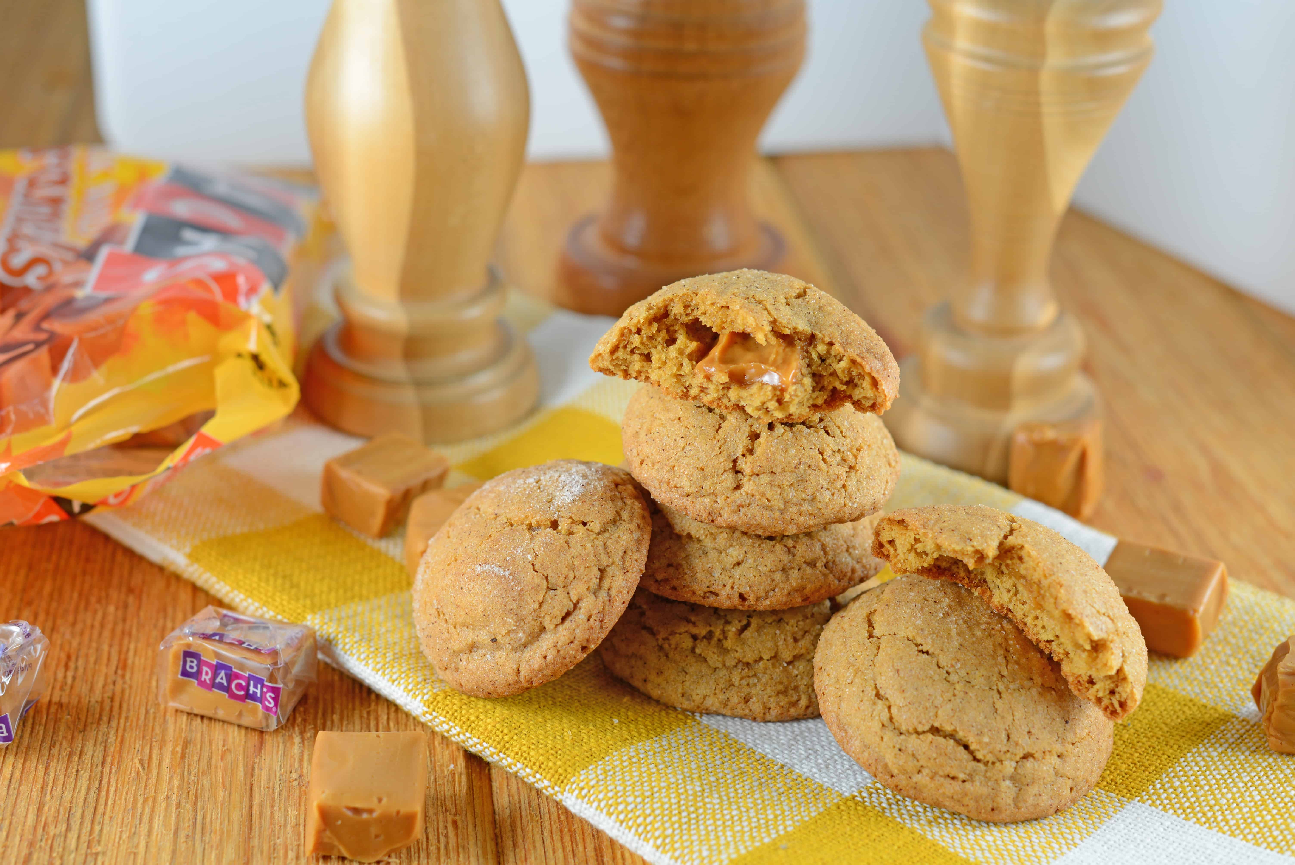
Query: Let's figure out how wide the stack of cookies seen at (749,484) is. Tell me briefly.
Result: 4.4 centimeters wide.
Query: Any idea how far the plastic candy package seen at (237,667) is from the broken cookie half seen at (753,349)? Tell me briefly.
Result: Approximately 10.5 centimeters.
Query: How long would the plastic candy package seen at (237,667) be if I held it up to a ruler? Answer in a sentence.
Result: My estimate is 2.7 centimeters.
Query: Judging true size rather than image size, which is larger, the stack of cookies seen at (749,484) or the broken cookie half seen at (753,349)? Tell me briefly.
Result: The stack of cookies, in real size.
